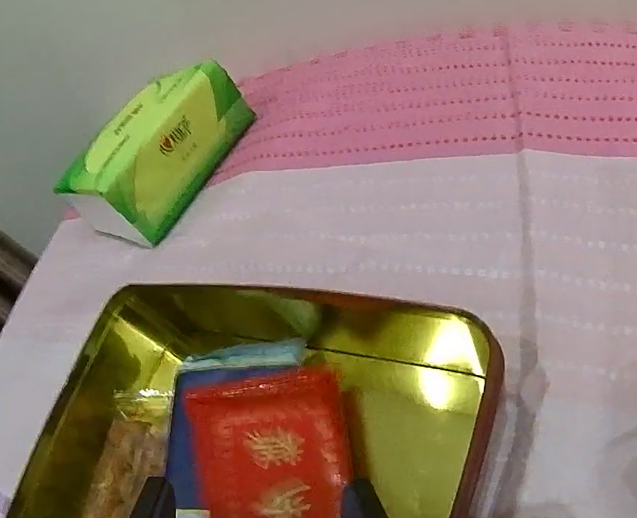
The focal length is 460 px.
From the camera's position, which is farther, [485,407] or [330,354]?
[330,354]

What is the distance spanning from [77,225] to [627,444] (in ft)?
1.435

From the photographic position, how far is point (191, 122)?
0.307 metres

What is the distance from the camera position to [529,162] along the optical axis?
216mm

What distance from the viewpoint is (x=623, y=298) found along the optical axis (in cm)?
15.5

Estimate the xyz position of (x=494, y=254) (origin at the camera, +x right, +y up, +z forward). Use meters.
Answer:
(0.076, 0.005, 0.192)

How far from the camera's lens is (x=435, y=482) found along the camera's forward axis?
0.142 meters

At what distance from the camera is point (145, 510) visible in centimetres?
8.3

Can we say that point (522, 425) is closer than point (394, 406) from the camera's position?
Yes

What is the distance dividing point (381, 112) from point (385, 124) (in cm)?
1.6

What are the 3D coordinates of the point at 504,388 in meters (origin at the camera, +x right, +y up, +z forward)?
(0.068, -0.043, 0.153)

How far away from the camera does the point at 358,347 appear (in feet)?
0.584

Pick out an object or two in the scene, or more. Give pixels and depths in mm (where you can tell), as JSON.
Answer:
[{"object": "clear bag", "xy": [107, 471]}, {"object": "tissue pack", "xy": [160, 162], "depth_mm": 294}, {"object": "tin", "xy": [475, 403]}]

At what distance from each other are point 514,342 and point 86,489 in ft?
0.671

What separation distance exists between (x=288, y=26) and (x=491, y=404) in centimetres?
34.3

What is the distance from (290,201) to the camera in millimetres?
270

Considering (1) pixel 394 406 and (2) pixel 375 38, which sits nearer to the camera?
(1) pixel 394 406

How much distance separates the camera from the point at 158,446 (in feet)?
0.583
